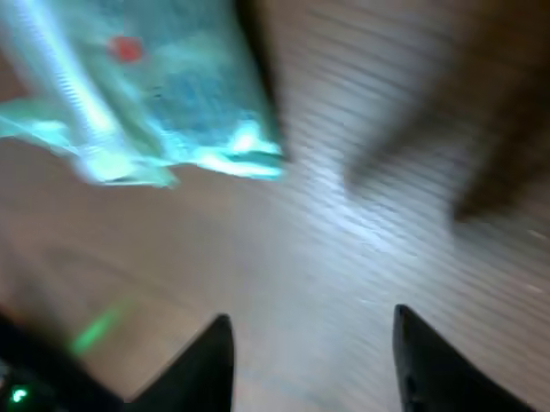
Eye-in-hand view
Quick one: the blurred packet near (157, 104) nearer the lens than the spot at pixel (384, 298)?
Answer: yes
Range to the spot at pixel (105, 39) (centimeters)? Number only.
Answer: 8.3
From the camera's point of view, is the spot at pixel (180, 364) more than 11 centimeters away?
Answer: no
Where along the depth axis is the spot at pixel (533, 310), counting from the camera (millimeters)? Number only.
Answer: 101
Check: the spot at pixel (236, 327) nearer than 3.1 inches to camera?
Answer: no
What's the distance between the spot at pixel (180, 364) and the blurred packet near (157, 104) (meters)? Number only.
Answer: 0.059
